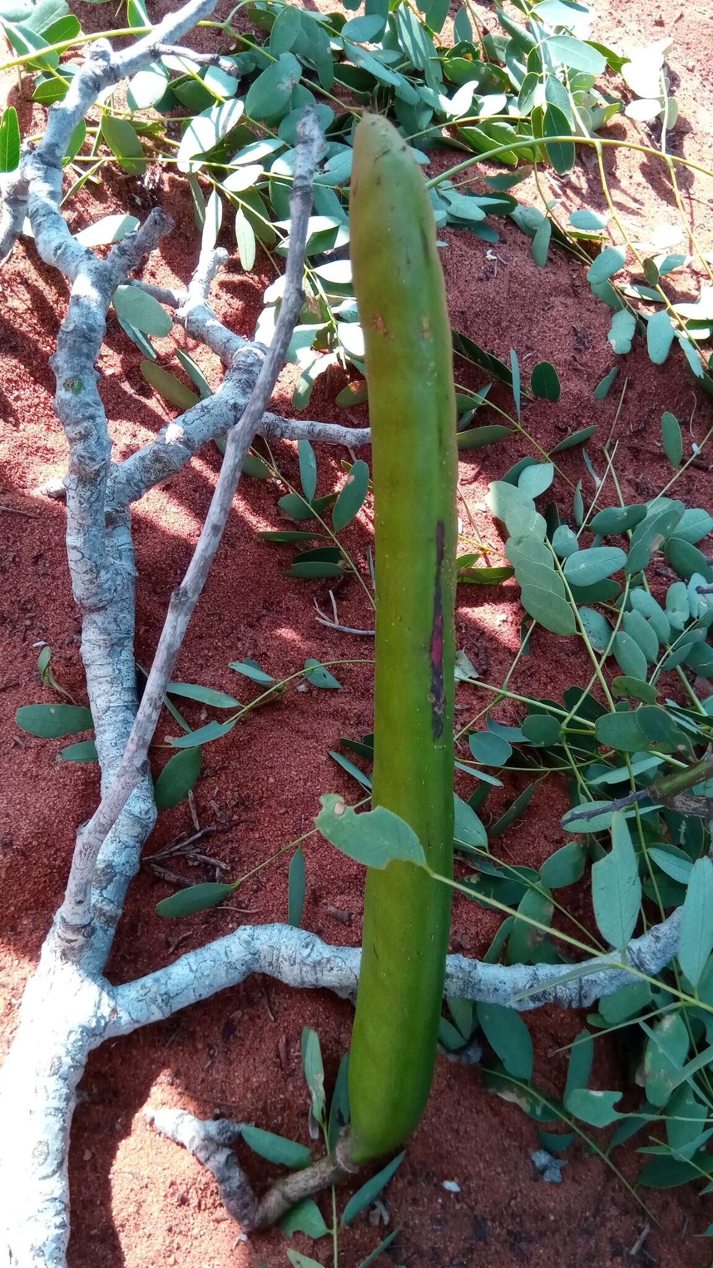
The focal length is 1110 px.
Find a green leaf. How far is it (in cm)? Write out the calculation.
Location: (617, 888)
Edges: (616, 948), (618, 812)
Size in pixels = sqrt((618 - 616)^2 + (948 - 812)^2) = 136 px
True size ≈ 5.4 cm
Distance from the camera = focal length * true size / size in pixels = 1110 * 5.4 / 136 = 44.1 cm
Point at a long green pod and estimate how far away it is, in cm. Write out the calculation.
Location: (402, 633)
Edges: (387, 1150), (395, 130)
Size in pixels = sqrt((395 - 387)^2 + (1150 - 130)^2) = 1020 px
True size ≈ 36.7 cm
Distance from the camera = focal length * true size / size in pixels = 1110 * 36.7 / 1020 = 39.9 cm
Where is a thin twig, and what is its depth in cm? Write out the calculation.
Location: (198, 561)
Edges: (71, 947), (312, 111)
Size in pixels = sqrt((312 - 71)^2 + (947 - 111)^2) = 870 px
True size ≈ 30.5 cm
Distance from the camera = focal length * true size / size in pixels = 1110 * 30.5 / 870 = 38.9 cm
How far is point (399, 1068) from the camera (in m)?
0.417
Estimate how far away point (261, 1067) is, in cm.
48.1
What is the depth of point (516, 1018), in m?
0.500
